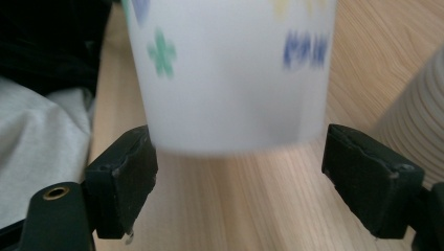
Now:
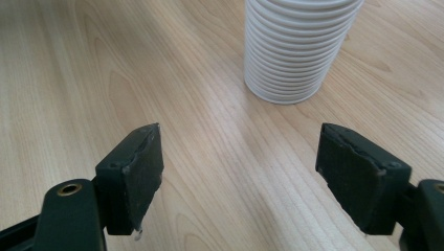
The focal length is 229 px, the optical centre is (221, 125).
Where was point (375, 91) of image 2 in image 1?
out of view
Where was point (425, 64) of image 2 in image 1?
out of view
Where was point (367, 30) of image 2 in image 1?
out of view
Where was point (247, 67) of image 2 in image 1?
hidden
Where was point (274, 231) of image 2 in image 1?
out of view
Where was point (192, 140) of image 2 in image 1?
[285, 216]
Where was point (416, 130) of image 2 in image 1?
out of view
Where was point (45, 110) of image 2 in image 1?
hidden
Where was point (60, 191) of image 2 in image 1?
on the gripper
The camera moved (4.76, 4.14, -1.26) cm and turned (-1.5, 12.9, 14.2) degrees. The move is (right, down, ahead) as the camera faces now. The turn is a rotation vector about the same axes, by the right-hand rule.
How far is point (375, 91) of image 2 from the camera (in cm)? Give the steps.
In image 1: out of view, so can't triangulate
Depth ≈ 19.9 cm
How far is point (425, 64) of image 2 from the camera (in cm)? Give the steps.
In image 1: out of view, so can't triangulate
Depth ≈ 20.9 cm
